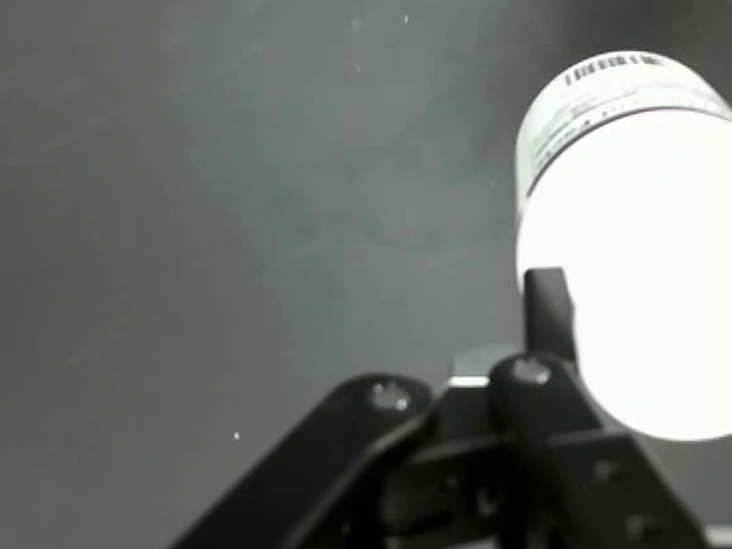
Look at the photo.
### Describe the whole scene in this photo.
A black robotic gripper reaches in from the bottom over a plain dark grey surface. On the right is a white, rounded container with a bright white top and a printed label with a barcode. The rest of the surface is mostly empty apart from a few tiny specks and faint marks.

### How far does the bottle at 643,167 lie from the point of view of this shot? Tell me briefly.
About 15.3 centimetres from the camera.

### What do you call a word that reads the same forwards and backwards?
A palindrome

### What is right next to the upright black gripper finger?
A white container

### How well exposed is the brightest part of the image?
It is overexposed, with the white area washed out to almost no detail.

